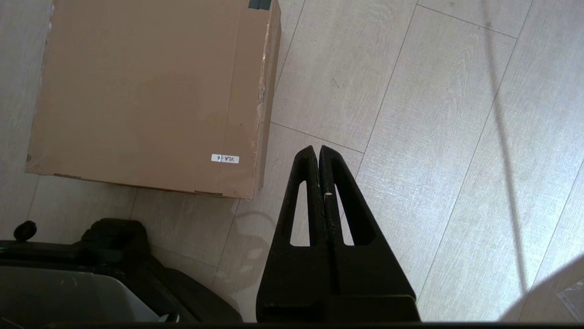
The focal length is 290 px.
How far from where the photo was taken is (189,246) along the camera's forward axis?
2.104 ft

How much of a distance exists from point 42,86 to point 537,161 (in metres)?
0.954

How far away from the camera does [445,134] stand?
636 millimetres

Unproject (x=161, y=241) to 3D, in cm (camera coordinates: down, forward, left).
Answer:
(16.7, 64.0, 28.8)

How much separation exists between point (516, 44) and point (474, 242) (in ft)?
1.430

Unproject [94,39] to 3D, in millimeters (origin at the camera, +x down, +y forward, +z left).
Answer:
(-194, 455, 309)

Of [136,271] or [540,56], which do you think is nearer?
[136,271]

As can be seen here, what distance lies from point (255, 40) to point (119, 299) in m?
0.425

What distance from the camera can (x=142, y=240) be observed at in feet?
1.925

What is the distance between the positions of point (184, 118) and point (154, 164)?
8.3cm

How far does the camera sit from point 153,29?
0.456 meters

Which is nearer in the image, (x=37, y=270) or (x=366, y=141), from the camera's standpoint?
(x=37, y=270)

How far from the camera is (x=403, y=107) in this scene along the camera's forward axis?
2.065 ft

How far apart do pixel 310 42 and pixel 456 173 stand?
1.393ft

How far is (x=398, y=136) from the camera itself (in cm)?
63.6

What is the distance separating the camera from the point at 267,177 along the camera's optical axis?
0.634m

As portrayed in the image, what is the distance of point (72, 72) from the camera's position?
452 millimetres

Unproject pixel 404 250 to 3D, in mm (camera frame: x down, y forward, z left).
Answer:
(190, 652, -248)

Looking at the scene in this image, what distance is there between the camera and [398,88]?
625 millimetres

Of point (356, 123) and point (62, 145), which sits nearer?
point (62, 145)

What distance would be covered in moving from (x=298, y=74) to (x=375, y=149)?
0.754 ft
